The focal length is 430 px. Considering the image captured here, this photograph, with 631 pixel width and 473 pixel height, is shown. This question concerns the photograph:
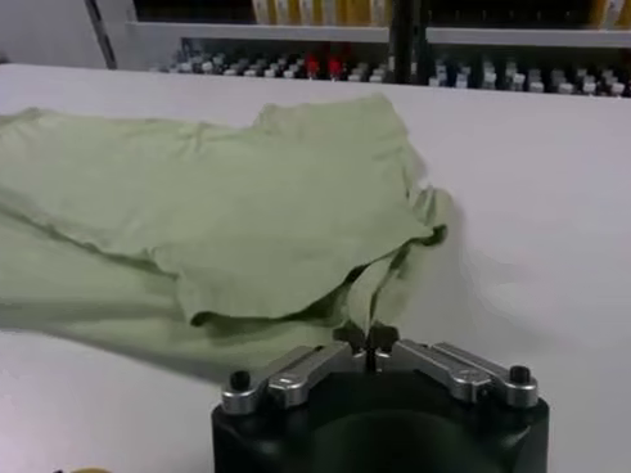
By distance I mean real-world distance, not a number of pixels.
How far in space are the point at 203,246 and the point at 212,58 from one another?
1.403m

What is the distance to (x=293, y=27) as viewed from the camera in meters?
1.317

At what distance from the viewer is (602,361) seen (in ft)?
0.817

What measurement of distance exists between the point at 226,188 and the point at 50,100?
392 mm

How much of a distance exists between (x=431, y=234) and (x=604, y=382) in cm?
15.9

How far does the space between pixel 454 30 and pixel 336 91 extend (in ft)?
2.482

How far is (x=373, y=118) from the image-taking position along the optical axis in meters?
0.518

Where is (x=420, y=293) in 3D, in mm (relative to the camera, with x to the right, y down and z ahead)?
(78, 42, 307)

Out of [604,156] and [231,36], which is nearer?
[604,156]

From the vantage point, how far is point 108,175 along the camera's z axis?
468 millimetres

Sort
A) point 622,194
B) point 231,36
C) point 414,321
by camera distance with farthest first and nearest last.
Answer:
point 231,36 > point 622,194 > point 414,321

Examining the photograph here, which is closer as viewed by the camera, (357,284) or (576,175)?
(357,284)

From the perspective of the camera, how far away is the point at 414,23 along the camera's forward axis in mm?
1132

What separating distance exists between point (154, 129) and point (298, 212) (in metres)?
0.256

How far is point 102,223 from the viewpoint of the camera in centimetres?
39.8

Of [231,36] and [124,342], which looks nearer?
[124,342]

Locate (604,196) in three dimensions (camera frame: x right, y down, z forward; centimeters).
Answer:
(27.4, -3.8, 37.8)

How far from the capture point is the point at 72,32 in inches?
91.62

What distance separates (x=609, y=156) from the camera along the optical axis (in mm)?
429

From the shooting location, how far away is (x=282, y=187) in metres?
0.422

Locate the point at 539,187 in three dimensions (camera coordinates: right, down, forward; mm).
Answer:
(219, -48, 397)

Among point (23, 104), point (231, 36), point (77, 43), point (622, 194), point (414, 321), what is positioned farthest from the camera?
point (77, 43)

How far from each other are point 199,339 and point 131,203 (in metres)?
0.189
